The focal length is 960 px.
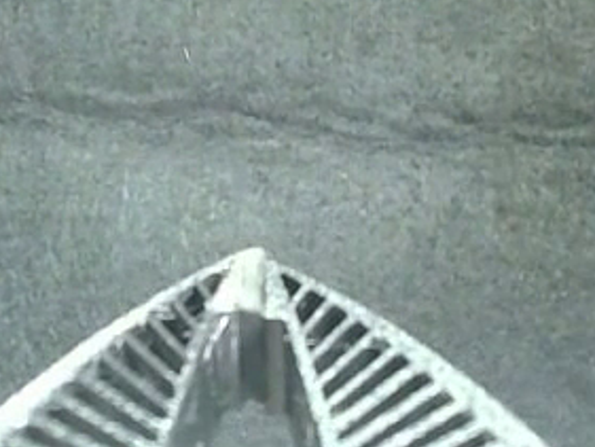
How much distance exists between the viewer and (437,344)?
7.51 inches

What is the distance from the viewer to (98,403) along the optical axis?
0.097 m

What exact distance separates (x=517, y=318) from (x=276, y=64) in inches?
3.05

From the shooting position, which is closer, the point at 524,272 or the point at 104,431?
the point at 104,431

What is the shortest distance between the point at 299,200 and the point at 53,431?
117 millimetres

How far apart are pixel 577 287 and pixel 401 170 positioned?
0.141 feet

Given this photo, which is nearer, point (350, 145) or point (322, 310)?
point (322, 310)

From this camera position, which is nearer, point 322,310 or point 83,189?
point 322,310

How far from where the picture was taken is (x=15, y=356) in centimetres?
19.0

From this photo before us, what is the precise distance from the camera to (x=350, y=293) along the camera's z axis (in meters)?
0.195

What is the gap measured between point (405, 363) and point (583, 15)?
14.8 cm

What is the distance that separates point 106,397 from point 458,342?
107 mm

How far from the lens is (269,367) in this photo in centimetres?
11.9

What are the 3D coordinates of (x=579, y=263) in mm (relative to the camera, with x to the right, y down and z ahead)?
(58, 8, 198)

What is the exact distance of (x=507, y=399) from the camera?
18.6 centimetres

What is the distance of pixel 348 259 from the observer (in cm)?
19.8

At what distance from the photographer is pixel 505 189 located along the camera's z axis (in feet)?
0.670

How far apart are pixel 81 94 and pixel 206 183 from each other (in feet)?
0.120

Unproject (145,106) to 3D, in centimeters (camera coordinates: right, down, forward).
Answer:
(-3.4, -2.6, 21.3)

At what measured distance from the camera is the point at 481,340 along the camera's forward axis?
0.626 feet

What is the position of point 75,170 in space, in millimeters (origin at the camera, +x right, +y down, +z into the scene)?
(-47, -11, 206)
